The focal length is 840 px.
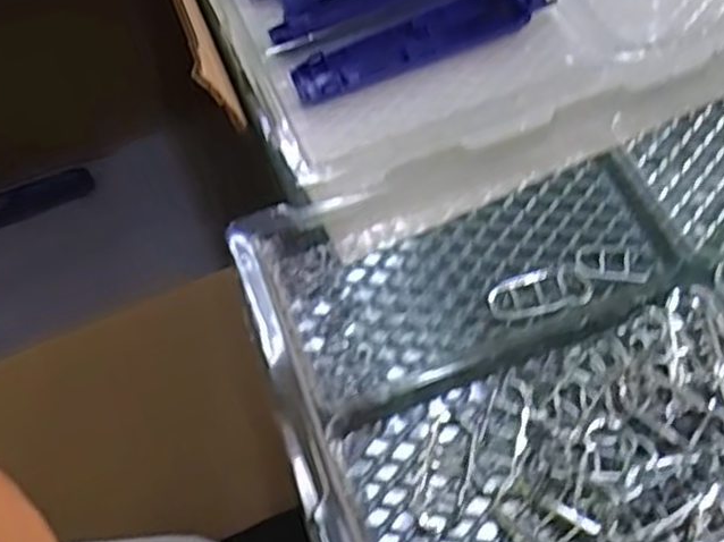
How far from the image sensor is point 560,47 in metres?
0.501

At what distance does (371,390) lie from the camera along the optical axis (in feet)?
1.361

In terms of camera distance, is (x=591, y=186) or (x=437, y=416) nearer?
(x=437, y=416)

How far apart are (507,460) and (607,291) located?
10.2 centimetres

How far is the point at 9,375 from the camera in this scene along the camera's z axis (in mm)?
592

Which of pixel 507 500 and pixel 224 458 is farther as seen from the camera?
pixel 224 458

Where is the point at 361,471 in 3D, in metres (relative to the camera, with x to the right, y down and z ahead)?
(0.000, 0.092, 0.394)

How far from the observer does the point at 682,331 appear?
0.395 meters

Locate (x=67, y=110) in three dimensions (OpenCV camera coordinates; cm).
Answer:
(-30.1, -16.5, 87.8)

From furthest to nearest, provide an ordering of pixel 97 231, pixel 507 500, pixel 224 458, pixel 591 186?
pixel 97 231, pixel 224 458, pixel 591 186, pixel 507 500

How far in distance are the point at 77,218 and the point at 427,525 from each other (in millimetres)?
669

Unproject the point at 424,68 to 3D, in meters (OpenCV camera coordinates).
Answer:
(0.039, -0.125, 0.513)

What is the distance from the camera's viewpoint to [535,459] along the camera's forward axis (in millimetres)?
383

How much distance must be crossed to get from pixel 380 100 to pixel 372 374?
17.5 centimetres

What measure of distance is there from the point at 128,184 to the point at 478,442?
25.65 inches

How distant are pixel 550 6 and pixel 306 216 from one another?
8.59 inches

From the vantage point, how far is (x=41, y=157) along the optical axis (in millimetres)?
914

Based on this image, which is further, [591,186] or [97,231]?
[97,231]

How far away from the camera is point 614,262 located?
430 millimetres

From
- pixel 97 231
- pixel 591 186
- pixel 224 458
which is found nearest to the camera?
pixel 591 186

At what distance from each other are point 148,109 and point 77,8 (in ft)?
0.528

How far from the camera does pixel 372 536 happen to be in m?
0.379

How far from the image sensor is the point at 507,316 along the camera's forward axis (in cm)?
42.4
